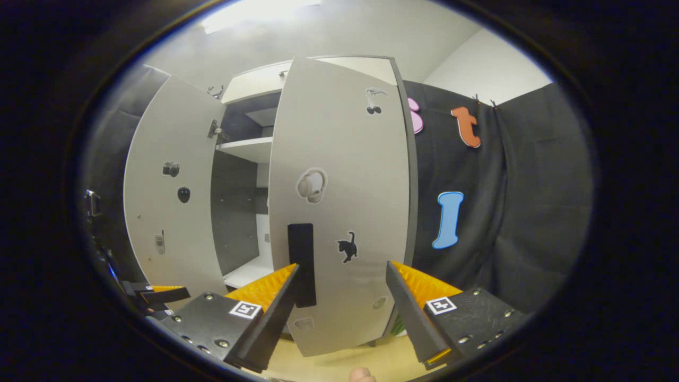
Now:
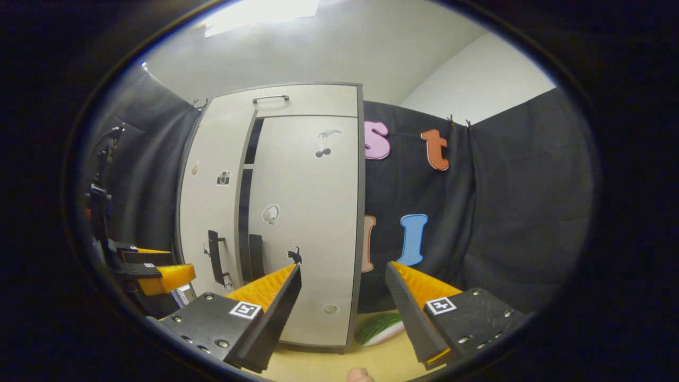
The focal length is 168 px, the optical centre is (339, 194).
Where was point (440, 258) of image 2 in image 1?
[474, 240]
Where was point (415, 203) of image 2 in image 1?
[451, 180]
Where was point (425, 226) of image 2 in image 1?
[461, 205]
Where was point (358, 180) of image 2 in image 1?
[408, 149]
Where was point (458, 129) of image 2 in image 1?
[484, 108]
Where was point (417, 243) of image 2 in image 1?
[453, 223]
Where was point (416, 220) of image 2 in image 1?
[452, 198]
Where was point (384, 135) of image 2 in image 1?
[415, 110]
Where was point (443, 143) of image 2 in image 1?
[473, 121]
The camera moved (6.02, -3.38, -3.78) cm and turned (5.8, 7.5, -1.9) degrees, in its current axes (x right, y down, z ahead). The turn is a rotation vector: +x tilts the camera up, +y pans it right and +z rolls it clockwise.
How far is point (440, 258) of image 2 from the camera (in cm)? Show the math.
Same point in image 1: (474, 240)
Lens distortion: too large to triangulate
Estimated depth ≈ 73.8 cm
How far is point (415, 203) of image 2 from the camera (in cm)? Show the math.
Same point in image 1: (451, 180)
Lens distortion: too large to triangulate
Estimated depth ≈ 76.1 cm
